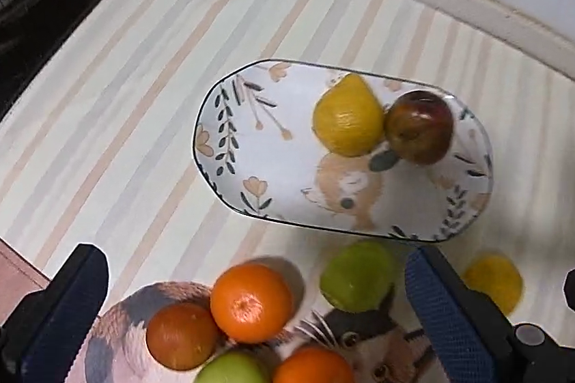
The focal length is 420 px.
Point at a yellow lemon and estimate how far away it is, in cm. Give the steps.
Location: (347, 115)
Edge pixels: (325, 92), (375, 146)
Span in the image = √((375 - 325)² + (146 - 92)²) = 74 px
Physical span ≈ 6.3 cm
Distance = focal length · physical span / span in the image = 420 · 6.3 / 74 = 35.8 cm
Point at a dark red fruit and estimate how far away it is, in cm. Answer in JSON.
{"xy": [181, 335], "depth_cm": 27.2}
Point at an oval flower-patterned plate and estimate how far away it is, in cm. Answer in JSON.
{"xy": [252, 139], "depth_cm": 38.8}
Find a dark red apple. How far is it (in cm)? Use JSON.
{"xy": [419, 127], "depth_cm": 33.2}
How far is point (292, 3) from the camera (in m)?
0.473
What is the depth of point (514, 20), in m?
0.416
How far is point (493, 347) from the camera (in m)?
0.066
